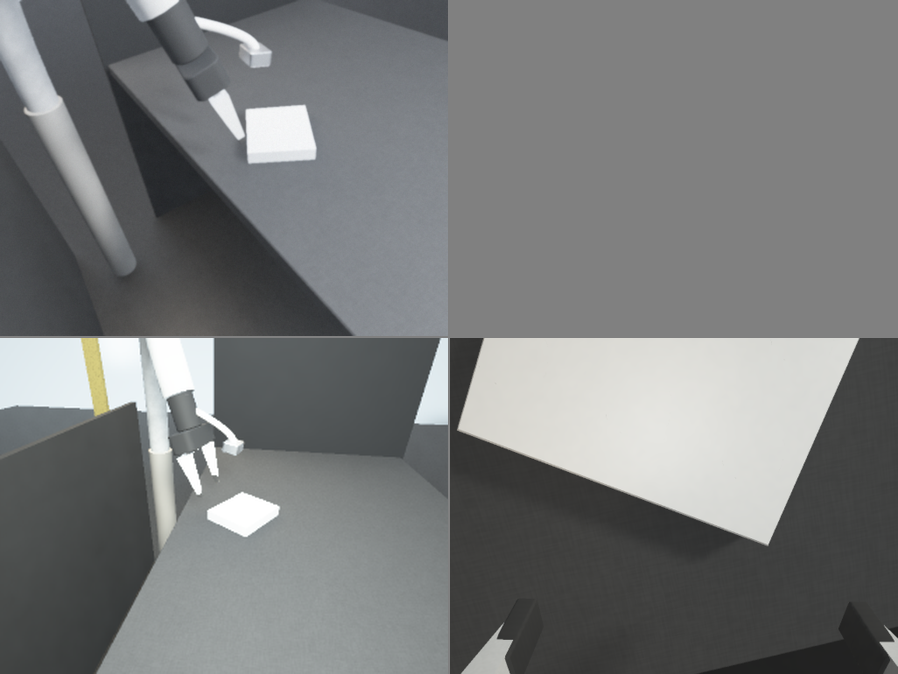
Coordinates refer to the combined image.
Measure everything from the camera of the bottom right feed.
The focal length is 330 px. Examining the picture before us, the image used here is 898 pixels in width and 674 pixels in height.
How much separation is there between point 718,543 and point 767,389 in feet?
0.26

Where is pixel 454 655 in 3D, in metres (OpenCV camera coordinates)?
(-0.117, 0.080, 0.174)

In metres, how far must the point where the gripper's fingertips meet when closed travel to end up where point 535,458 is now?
0.09

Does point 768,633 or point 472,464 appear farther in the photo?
point 768,633

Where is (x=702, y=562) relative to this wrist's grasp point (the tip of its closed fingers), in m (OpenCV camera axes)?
(0.009, -0.006, 0.066)

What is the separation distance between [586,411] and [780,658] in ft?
2.32

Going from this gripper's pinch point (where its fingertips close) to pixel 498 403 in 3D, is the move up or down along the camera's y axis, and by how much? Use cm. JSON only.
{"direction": "up", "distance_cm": 7.7}

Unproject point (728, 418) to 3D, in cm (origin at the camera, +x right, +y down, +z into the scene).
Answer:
(2.3, -3.7, 13.8)

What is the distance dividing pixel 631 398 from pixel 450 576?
130 millimetres

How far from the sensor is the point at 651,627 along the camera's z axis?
0.586 ft

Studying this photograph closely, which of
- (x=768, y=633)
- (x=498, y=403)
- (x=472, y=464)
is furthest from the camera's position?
(x=768, y=633)

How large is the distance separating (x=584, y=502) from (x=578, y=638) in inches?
2.92

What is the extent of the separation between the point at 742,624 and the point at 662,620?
0.148 feet

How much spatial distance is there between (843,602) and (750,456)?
0.352 feet

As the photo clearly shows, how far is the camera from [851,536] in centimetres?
17.7

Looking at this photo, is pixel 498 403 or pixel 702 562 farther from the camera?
pixel 702 562

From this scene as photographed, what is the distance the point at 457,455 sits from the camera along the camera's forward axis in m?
0.16

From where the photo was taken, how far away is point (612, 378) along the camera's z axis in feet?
0.43

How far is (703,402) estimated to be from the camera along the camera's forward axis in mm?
136

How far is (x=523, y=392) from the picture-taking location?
0.429 feet

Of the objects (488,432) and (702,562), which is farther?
(702,562)

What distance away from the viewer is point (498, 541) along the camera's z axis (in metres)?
0.17

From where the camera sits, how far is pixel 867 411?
0.547ft

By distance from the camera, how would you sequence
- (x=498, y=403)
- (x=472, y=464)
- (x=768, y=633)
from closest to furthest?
(x=498, y=403) → (x=472, y=464) → (x=768, y=633)

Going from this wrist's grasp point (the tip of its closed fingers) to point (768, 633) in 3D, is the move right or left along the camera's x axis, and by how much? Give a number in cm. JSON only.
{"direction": "right", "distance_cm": 4.6}

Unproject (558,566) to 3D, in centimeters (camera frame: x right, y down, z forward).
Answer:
(-6.0, 3.2, 17.0)

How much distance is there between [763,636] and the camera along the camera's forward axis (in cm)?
18.4
